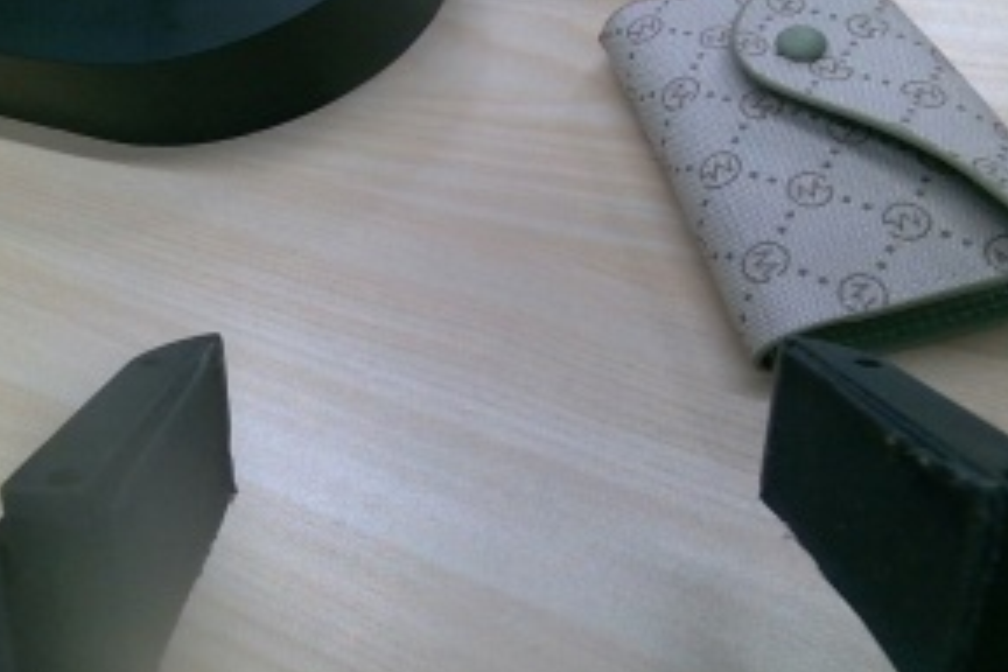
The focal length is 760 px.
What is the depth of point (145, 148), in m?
0.220
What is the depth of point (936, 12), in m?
0.200
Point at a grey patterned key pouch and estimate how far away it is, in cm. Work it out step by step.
Location: (890, 232)
Edge pixels: (691, 224), (973, 91)
Apparent size = √((973 - 691)² + (224 - 91)²) = 312 px
Actual size ≈ 6.0 cm
Depth = focal length × actual size / apparent size = 760 × 6.0 / 312 = 14.6 cm
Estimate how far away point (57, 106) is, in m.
0.221
